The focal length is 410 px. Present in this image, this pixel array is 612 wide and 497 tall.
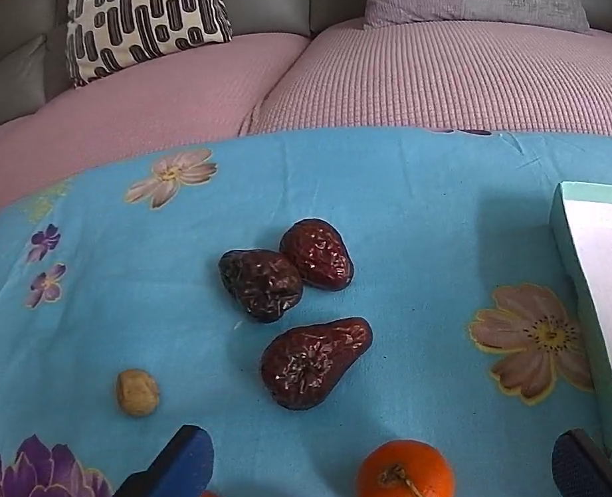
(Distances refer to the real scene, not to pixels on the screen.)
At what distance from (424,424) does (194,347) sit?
0.412ft

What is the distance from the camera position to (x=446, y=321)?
0.191 metres

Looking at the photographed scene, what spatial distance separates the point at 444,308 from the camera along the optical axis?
0.645ft

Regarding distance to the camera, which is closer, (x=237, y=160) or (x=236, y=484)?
(x=236, y=484)

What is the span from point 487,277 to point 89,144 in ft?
1.700

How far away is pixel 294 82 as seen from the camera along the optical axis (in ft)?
1.600

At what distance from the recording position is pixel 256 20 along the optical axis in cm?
79.4

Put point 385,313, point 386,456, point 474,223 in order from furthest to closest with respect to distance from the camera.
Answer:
1. point 474,223
2. point 385,313
3. point 386,456

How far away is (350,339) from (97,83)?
0.798 meters

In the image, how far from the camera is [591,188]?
19.9 cm

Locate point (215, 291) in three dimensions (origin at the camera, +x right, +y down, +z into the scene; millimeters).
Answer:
(-54, 24, 236)

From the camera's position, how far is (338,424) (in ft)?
0.537

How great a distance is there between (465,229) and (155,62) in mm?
702

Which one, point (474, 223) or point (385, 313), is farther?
point (474, 223)

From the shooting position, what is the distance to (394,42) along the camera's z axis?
52.3 cm

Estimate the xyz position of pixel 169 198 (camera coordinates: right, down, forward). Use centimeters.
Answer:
(-11.1, -4.3, 31.8)

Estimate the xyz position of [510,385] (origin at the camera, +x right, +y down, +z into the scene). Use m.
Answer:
(0.091, 0.060, 0.158)

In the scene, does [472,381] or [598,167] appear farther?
[598,167]

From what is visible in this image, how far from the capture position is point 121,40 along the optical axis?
27.16 inches

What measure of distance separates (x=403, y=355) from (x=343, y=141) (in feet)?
0.652

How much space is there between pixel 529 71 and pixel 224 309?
0.423 meters

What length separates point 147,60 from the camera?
2.367 feet

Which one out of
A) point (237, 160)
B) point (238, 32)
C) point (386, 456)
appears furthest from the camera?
point (238, 32)
